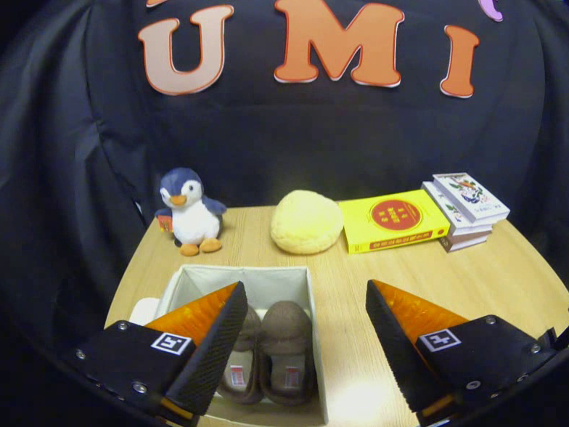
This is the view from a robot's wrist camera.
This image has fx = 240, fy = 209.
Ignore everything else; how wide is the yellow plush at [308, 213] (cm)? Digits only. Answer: 15.4
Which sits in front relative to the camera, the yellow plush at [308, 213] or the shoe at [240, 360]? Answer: shoe
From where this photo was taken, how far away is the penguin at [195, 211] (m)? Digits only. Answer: 0.493
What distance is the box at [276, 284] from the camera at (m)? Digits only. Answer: 0.318
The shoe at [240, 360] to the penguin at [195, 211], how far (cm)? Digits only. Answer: 36.8
